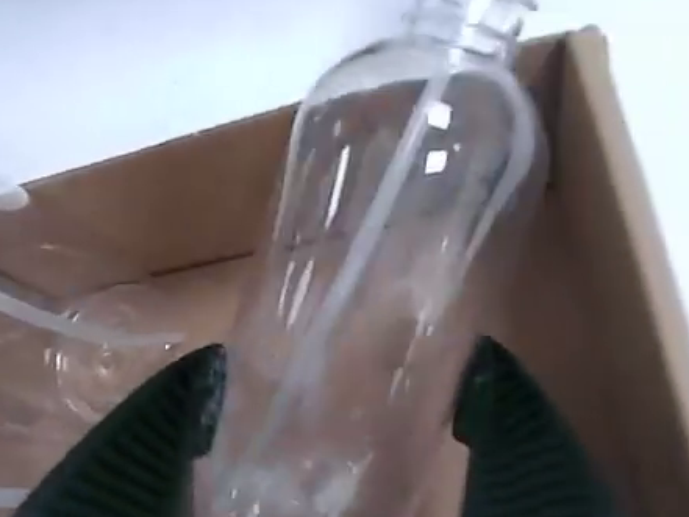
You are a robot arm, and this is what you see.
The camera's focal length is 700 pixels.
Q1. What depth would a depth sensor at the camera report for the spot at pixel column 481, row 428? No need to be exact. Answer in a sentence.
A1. The depth at the spot at pixel column 481, row 428 is 4 in.

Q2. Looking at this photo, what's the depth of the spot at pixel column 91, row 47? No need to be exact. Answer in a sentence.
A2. Measured from the camera, the spot at pixel column 91, row 47 is 11 in away.

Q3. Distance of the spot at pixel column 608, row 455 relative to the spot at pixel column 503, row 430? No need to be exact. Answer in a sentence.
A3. The distance of the spot at pixel column 503, row 430 from the spot at pixel column 608, row 455 is about 2 in.

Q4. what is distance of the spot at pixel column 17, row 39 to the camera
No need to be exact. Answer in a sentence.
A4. The spot at pixel column 17, row 39 appears at a camera distance of 11 in.

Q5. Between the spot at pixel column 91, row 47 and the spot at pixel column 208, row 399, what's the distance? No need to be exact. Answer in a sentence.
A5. The vector from the spot at pixel column 91, row 47 to the spot at pixel column 208, row 399 has a length of 8 in.

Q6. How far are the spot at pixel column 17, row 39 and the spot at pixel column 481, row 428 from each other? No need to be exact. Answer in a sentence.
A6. The vector from the spot at pixel column 17, row 39 to the spot at pixel column 481, row 428 has a length of 10 in.

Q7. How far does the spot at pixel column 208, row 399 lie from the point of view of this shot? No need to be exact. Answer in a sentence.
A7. By my estimate, the spot at pixel column 208, row 399 is 5 in from the camera.

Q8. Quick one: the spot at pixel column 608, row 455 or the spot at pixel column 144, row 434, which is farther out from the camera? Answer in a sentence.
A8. In this photo, of the spot at pixel column 144, row 434 and the spot at pixel column 608, row 455, the more distant one is the spot at pixel column 608, row 455.

